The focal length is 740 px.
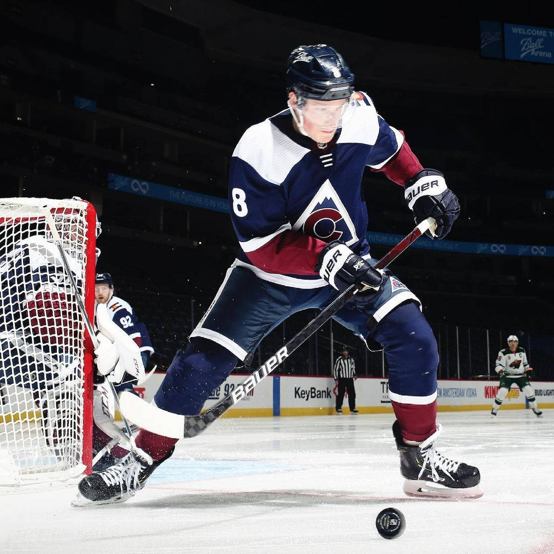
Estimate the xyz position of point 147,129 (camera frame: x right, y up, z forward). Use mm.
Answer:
(-3011, 3429, 17141)

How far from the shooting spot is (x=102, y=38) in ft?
51.9

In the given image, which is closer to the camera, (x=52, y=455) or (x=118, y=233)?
(x=52, y=455)

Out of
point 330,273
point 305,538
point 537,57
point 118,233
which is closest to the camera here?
point 305,538

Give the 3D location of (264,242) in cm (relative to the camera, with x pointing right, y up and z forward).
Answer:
(-4, 10, 216)

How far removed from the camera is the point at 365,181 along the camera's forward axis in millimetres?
20391

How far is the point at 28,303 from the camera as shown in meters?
2.62

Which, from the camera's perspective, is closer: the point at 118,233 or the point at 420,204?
the point at 420,204

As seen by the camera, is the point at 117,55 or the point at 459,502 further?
the point at 117,55

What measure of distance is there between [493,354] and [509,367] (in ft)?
16.0

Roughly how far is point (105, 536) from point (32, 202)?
1.00 metres

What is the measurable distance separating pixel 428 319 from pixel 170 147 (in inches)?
302

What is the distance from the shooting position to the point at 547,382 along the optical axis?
1555 centimetres

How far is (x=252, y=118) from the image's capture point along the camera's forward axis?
62.4 feet

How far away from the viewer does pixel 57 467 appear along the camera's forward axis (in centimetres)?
237

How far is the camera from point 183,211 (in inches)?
718

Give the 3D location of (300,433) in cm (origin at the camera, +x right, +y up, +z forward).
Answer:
(21, -140, 662)

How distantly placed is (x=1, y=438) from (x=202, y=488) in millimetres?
711

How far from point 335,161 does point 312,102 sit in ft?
0.66

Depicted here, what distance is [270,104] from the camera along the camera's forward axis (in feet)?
65.0

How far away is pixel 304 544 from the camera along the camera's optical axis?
5.36 ft

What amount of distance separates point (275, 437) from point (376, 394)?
21.5ft

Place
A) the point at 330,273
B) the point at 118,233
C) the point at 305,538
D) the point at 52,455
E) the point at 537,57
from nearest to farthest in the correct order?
1. the point at 305,538
2. the point at 330,273
3. the point at 52,455
4. the point at 118,233
5. the point at 537,57
